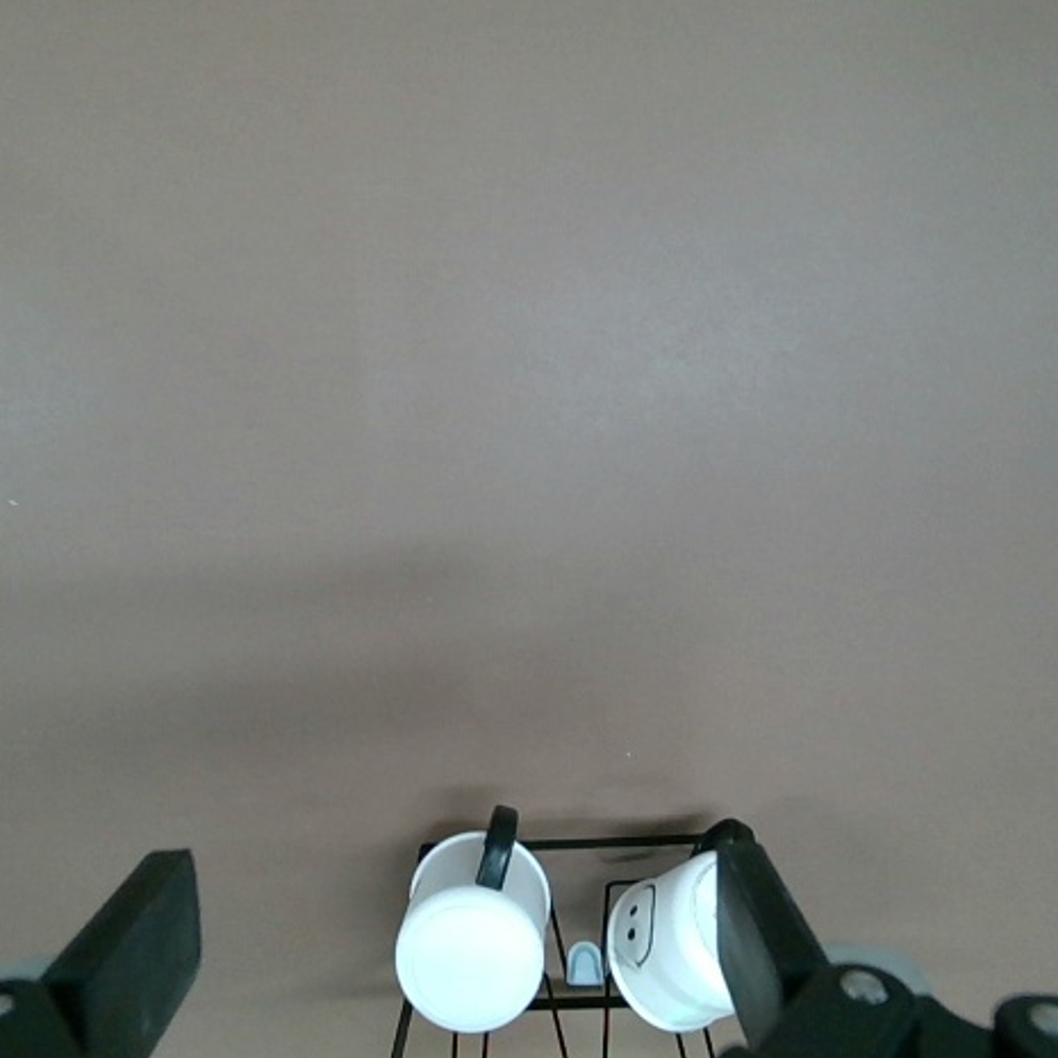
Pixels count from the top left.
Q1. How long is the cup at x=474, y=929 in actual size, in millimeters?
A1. Around 121 mm long.

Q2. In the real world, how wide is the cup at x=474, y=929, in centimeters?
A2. My estimate is 8.0 cm.

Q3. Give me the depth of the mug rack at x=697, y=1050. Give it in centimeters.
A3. Roughly 60.8 cm.

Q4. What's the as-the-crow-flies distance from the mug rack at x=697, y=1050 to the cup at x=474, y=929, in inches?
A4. Somewhere around 8.9 in.

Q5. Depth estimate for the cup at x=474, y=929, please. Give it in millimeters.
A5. Somewhere near 502 mm.

